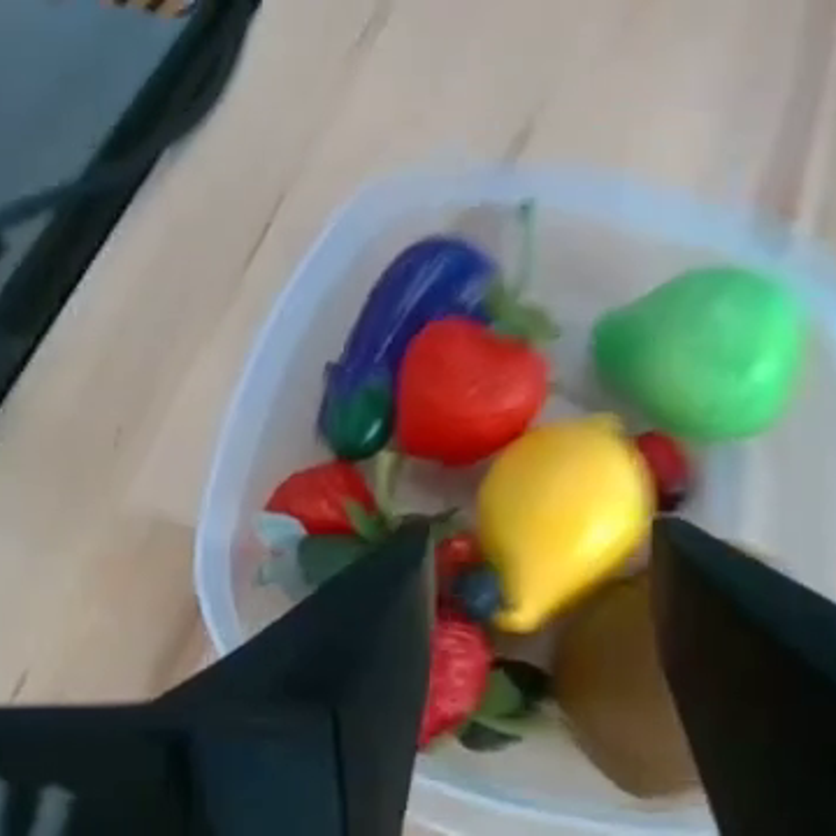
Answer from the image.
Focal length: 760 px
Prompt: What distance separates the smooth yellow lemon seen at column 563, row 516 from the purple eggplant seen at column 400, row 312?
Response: 7 centimetres.

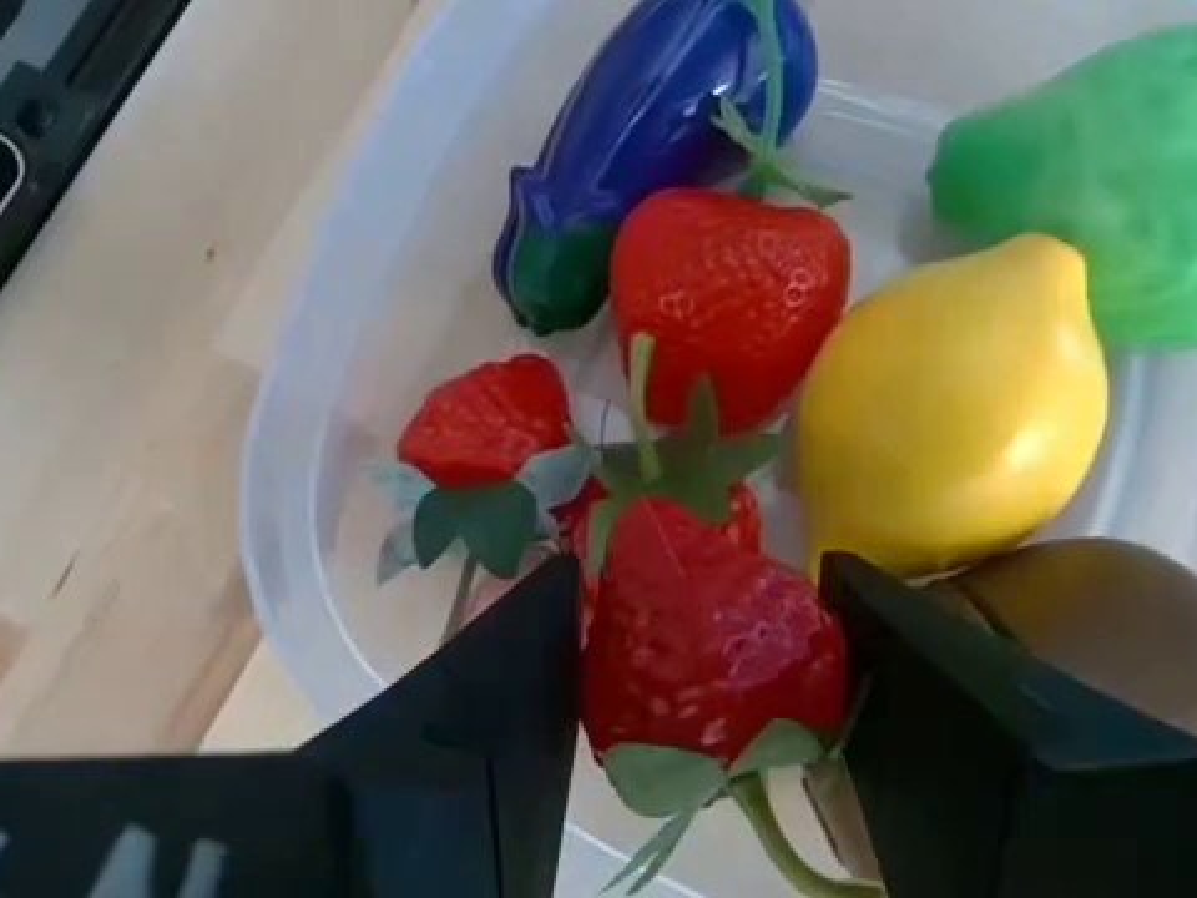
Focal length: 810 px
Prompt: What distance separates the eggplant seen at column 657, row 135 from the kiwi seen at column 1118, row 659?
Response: 10 centimetres.

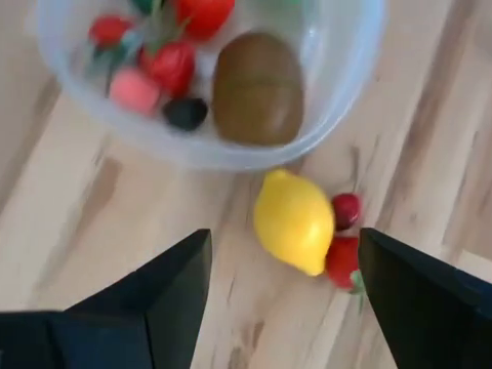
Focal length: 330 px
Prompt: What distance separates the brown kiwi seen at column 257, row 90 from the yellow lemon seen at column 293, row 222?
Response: 7 centimetres.

